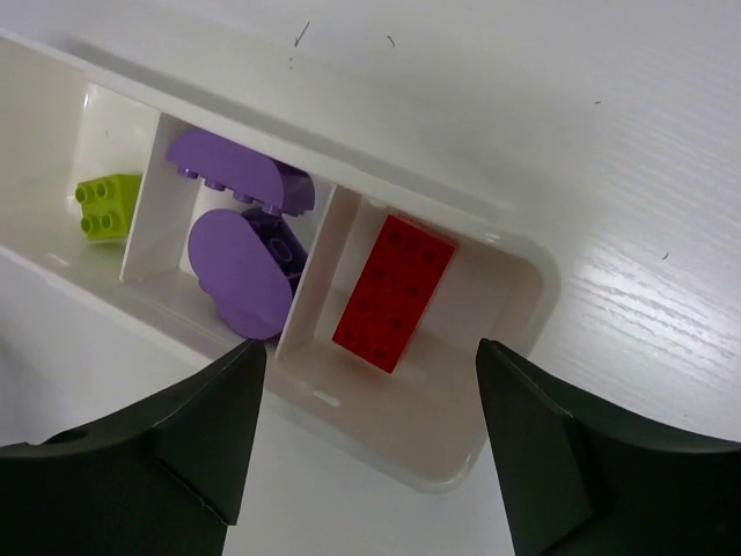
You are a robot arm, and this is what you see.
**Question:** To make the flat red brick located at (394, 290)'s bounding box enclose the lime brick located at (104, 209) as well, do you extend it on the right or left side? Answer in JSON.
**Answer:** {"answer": "left"}

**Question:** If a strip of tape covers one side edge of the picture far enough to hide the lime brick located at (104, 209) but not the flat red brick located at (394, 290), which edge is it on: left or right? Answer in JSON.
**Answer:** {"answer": "left"}

